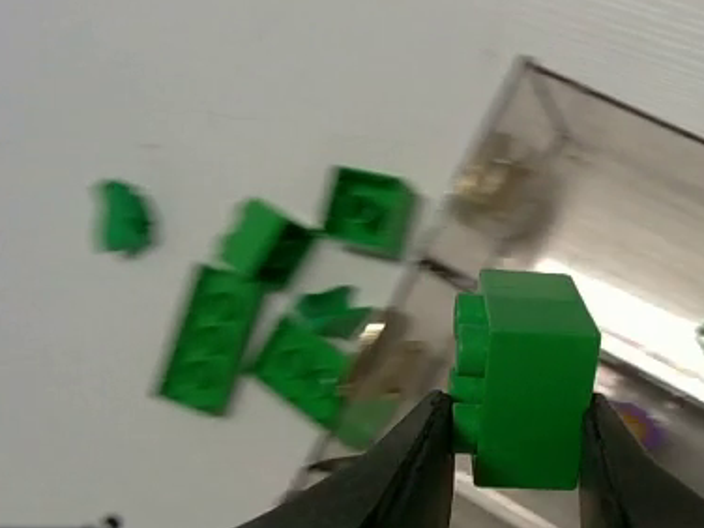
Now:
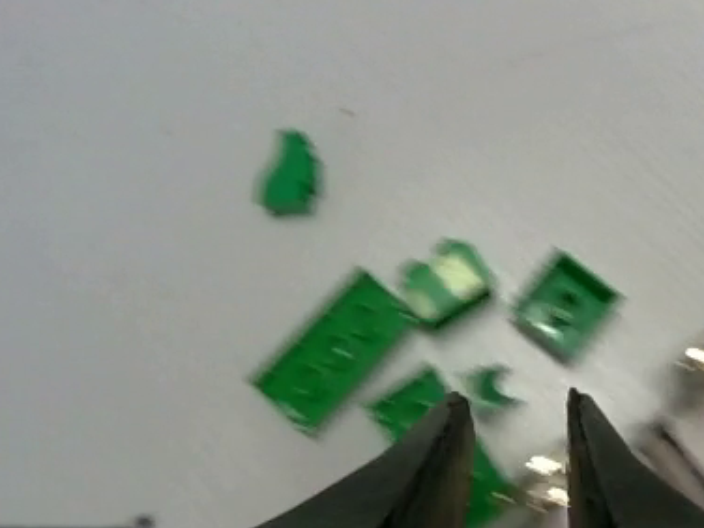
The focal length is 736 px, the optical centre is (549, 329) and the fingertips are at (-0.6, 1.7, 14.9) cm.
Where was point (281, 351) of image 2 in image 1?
[166, 359]
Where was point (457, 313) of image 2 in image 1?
[288, 261]
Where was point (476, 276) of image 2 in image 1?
[270, 220]
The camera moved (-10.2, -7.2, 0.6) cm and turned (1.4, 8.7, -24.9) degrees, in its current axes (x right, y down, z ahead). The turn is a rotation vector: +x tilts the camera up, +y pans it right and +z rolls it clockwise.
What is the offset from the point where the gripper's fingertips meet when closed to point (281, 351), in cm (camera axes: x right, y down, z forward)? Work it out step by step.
Same point in image 1: (166, 359)
Lens distortion: small
Corrected for the turn = (166, 359) rotated by (-1.4, -8.7, 24.9) degrees = (37, 175)
Parallax in x = 37 − 281 = -244 px
Pixels from centre = 37 − 549 = -512 px
Depth = (focal length × move right − pixels from centre × move ahead) / parallax = (736 × (-10.2) − (-512) × 0.6) / (-244) = (-7507.2 − (-307.2)) / (-244) = -7200 / (-244) = 29.5 cm
Right of the camera = (x − centre x) × depth / focal length = (281 − 549) × 29.5 / 736 = -10.7 cm
Down from the camera = (y − centre y) × depth / focal length = (351 − 329) × 29.5 / 736 = 0.9 cm
Offset = (right, down, depth) − fingertips = (-10.7, 0.9, 29.5) − (-0.6, 1.7, 14.9) = (-10.1, -0.8, 14.6) cm
If I closed now, would that point be between the fingertips? no
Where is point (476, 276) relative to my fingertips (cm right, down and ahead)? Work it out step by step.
Same point in image 1: (270, 220)
Lens distortion: small
Corrected for the turn = (270, 220) rotated by (-1.4, -8.7, 24.9) degrees = (214, 93)
Parallax in x = 214 − 476 = -262 px
Pixels from centre = 214 − 549 = -335 px
Depth = (focal length × move right − pixels from centre × move ahead) / parallax = (736 × (-10.2) − (-335) × 0.6) / (-262) = (-7507.2 − (-201)) / (-262) = -7306.2 / (-262) = 27.9 cm
Right of the camera = (x − centre x) × depth / focal length = (476 − 549) × 27.9 / 736 = -2.8 cm
Down from the camera = (y − centre y) × depth / focal length = (276 − 329) × 27.9 / 736 = -2.0 cm
Offset = (right, down, depth) − fingertips = (-2.8, -2.0, 27.9) − (-0.6, 1.7, 14.9) = (-2.2, -3.7, 13.0) cm
If I closed now, would that point be between the fingertips? no
